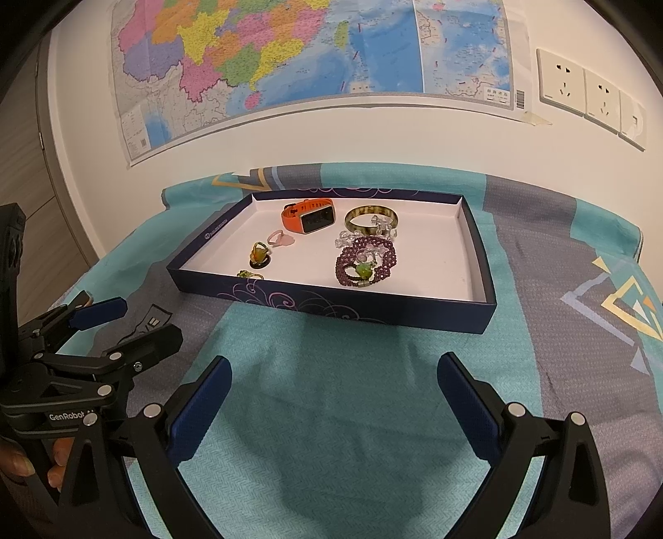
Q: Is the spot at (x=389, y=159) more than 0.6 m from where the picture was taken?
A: no
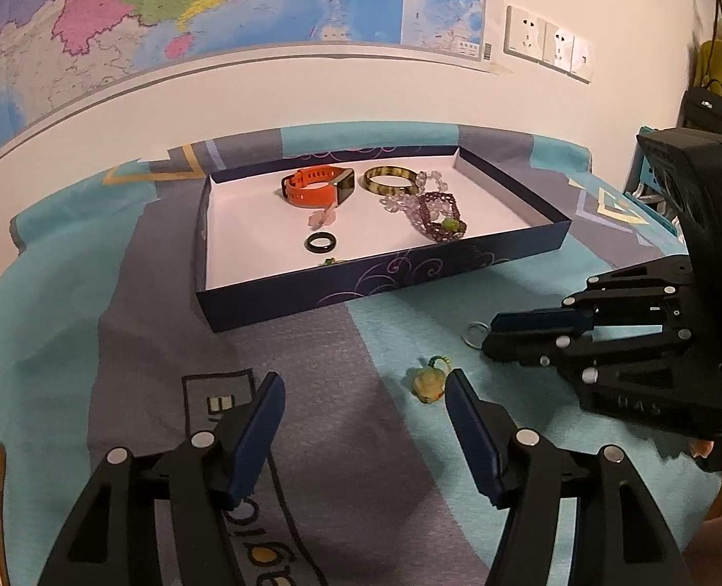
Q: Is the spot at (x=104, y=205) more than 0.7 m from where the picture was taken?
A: no
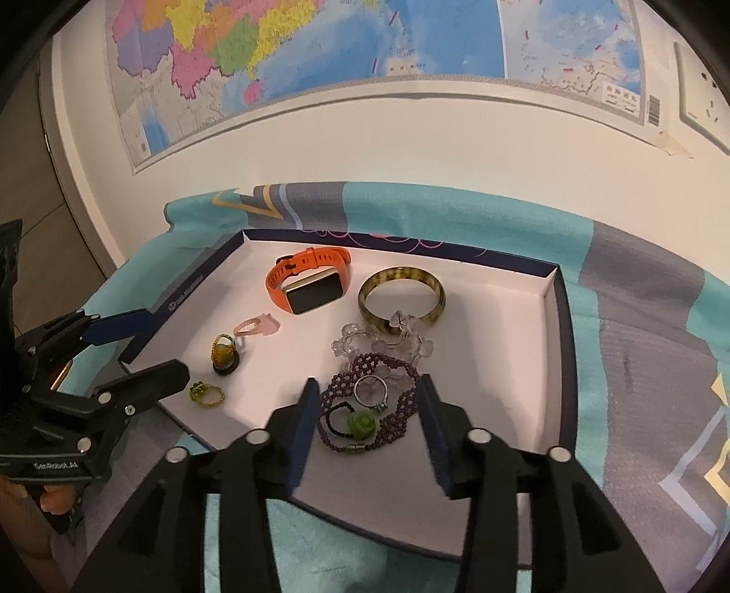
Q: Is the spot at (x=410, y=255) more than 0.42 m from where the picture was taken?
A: no
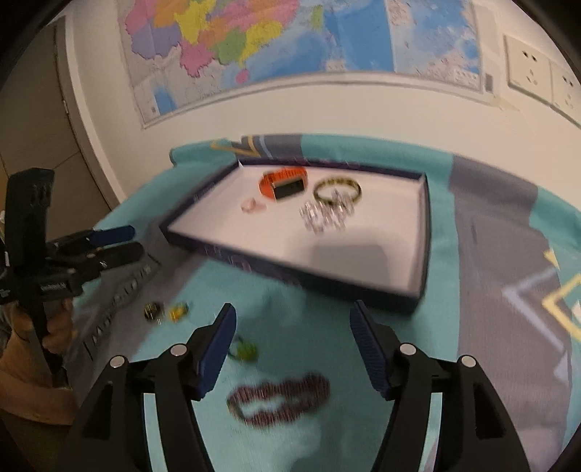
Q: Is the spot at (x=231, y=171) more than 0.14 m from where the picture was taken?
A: yes
